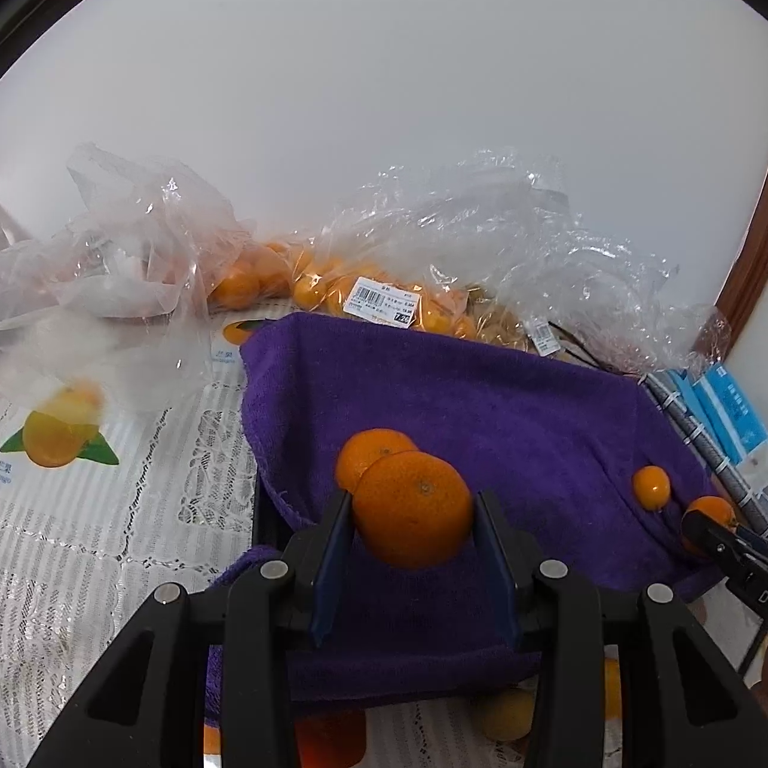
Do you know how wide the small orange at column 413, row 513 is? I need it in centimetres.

3.7 centimetres

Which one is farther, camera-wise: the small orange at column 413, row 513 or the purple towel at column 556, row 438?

I'd go with the purple towel.

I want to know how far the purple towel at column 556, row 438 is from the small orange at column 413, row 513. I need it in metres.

Roughly 0.190 metres.

